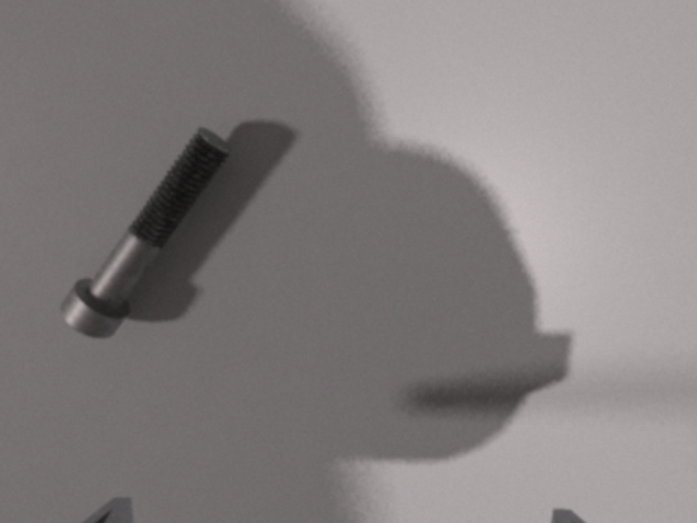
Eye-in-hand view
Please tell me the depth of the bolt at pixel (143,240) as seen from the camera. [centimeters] About 12.2 cm
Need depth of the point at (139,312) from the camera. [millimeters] About 136 mm
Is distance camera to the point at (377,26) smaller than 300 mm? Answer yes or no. Yes
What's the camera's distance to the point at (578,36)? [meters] About 0.117 m
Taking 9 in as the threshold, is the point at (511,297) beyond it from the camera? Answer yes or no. No
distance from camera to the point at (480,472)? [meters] About 0.144 m
